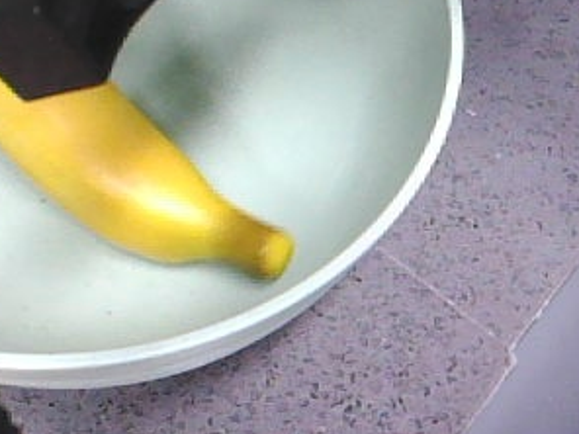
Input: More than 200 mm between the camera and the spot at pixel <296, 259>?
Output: Yes.
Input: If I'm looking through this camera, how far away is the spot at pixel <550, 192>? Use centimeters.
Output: 34.3 cm.
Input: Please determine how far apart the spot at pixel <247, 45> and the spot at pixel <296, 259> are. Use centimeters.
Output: 8.6 cm.
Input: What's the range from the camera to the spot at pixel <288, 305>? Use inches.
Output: 8.2 in.
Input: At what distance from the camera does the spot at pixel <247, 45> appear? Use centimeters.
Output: 32.7 cm.
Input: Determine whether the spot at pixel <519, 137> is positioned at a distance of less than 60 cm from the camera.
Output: Yes.
